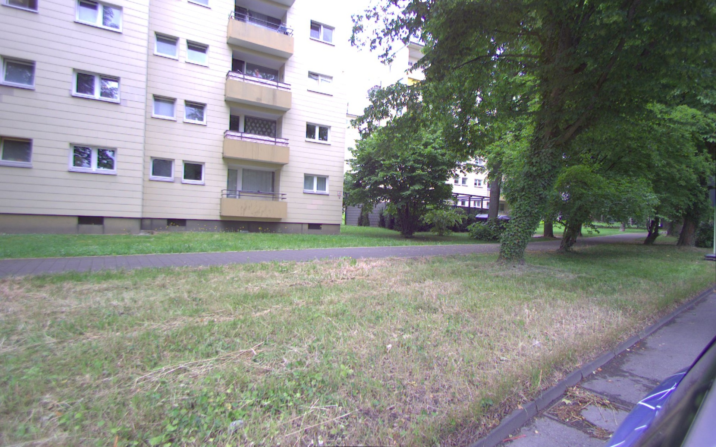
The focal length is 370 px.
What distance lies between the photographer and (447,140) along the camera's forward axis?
10.8 m

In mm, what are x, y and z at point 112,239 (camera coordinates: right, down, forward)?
(-7935, 650, 12192)

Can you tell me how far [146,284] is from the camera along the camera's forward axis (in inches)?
214

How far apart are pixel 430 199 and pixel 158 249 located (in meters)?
12.0

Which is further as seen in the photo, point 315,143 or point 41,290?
point 315,143

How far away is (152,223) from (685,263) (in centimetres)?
1979

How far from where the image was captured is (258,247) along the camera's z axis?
36.7 ft

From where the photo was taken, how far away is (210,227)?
56.7 feet

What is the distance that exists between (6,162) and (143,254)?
8310mm

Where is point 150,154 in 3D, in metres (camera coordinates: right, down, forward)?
(-8.80, -2.69, 16.06)

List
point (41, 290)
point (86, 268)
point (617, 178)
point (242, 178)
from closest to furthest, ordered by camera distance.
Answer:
point (41, 290) → point (86, 268) → point (617, 178) → point (242, 178)

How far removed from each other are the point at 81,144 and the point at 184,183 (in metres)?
4.01

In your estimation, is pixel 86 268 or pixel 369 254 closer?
pixel 86 268

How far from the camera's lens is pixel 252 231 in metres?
18.2

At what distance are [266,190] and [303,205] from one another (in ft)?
6.91

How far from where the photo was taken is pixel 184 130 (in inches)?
657

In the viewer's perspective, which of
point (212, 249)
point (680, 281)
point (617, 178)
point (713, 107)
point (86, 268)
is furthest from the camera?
point (713, 107)

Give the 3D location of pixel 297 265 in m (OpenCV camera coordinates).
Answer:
(-1.22, 0.98, 8.19)

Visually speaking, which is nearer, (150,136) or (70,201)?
(70,201)

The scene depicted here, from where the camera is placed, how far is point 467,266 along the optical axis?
8809mm

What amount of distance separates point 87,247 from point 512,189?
34.4 feet

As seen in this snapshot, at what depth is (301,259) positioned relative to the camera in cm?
900

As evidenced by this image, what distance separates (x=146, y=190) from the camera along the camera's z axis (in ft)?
52.6
